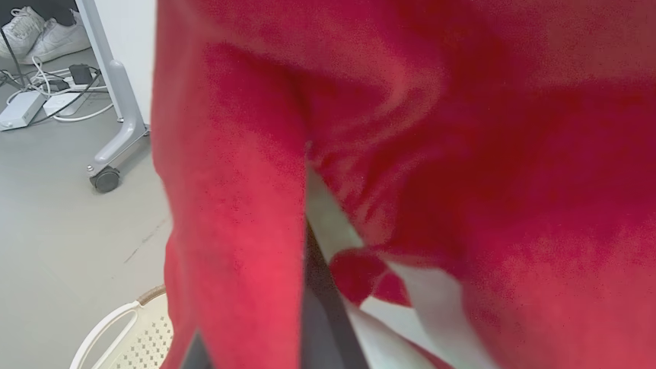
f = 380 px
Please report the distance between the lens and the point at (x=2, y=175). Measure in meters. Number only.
0.850
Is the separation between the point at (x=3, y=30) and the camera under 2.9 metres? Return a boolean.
True
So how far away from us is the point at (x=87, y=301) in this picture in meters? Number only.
0.607
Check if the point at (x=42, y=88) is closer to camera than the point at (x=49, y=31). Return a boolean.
True
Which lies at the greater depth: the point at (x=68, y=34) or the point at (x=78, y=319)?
point at (x=68, y=34)
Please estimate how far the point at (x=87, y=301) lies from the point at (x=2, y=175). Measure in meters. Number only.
0.534
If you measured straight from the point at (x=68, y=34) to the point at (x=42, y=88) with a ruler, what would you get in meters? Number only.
0.438
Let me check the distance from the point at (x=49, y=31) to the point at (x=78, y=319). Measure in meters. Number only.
1.401
